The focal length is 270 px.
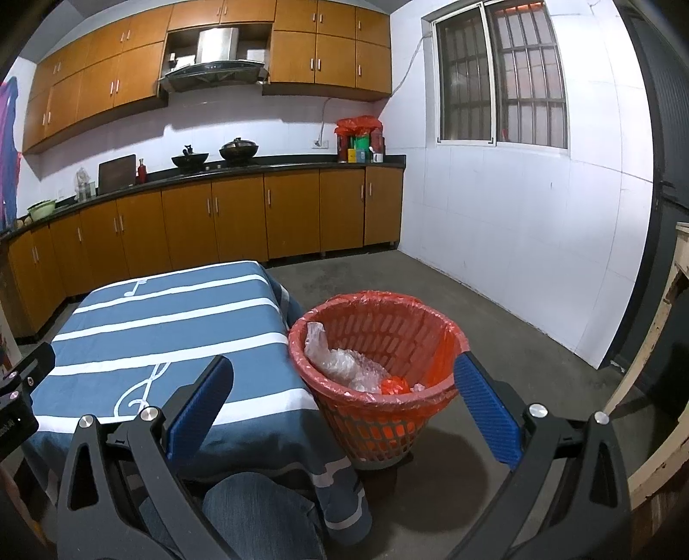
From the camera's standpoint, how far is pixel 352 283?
5.777 feet

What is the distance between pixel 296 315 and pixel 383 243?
5.538 feet

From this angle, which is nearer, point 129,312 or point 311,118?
point 129,312

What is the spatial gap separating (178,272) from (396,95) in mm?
2278

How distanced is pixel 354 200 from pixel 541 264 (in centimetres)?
143.5

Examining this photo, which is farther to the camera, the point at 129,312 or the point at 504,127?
the point at 504,127

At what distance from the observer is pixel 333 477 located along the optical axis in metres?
0.298

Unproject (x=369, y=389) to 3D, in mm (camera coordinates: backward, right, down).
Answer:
(-400, 40, 175)

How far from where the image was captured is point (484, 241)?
1502mm

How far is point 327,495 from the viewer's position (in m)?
0.287

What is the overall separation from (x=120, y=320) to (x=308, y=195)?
164.8 cm

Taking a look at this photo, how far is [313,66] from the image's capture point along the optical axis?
5.350ft

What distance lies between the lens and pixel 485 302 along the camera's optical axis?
4.939 ft

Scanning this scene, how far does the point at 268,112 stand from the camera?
6.446 ft

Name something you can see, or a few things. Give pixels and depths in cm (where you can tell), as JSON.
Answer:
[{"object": "barred window", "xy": [499, 73]}, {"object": "trash", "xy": [344, 366], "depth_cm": 40.3}, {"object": "bin", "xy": [379, 374]}]

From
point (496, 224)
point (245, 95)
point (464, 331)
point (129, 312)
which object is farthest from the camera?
point (245, 95)

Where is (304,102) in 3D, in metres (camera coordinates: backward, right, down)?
(-2.045, -0.370, -1.647)

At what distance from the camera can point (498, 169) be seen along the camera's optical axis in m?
1.274
